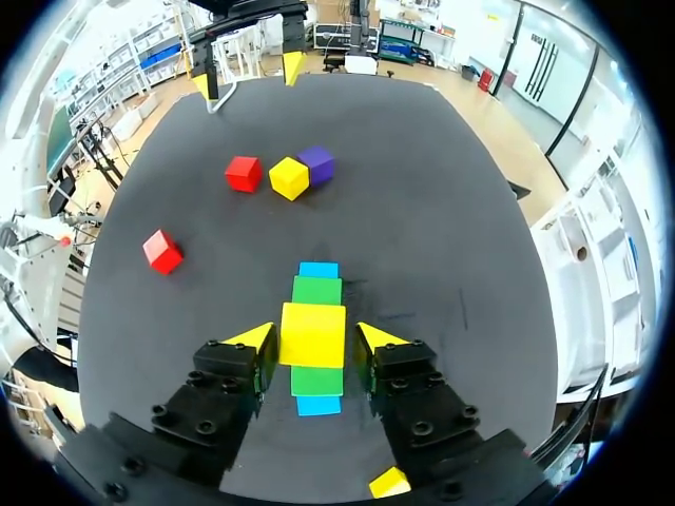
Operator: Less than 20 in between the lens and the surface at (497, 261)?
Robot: Yes.
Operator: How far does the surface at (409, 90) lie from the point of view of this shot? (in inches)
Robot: 15.6 in.
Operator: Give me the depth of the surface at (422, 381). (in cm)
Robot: 6.3 cm.
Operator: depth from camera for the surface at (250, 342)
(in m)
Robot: 0.090 m.
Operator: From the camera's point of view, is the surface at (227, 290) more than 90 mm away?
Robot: Yes.
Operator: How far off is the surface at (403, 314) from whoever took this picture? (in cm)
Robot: 18.6 cm.
